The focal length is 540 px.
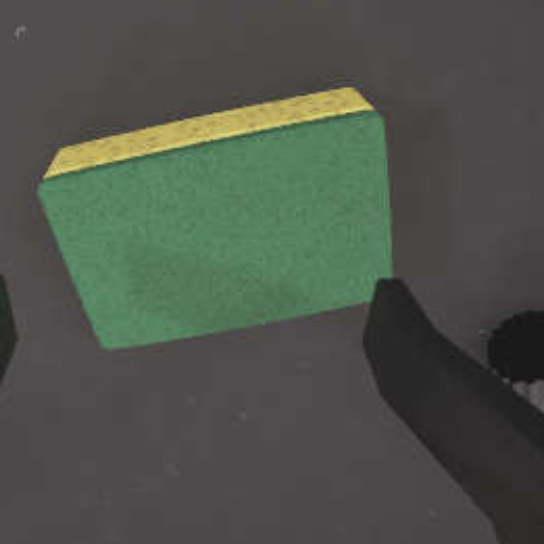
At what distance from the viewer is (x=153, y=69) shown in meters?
0.144

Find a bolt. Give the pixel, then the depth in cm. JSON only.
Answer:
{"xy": [534, 355], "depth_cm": 20.2}

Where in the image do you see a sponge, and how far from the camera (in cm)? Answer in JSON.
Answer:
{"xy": [226, 217], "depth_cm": 14.4}

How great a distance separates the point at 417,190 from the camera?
179 mm

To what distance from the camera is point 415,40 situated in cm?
14.9

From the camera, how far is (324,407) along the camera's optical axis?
0.777 feet

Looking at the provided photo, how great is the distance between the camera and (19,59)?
135 millimetres

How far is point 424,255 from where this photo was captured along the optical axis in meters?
0.195

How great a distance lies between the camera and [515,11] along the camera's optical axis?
14.7cm

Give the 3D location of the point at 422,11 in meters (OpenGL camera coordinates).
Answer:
(0.047, 0.076, -0.144)

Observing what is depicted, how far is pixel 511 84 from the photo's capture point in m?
0.161
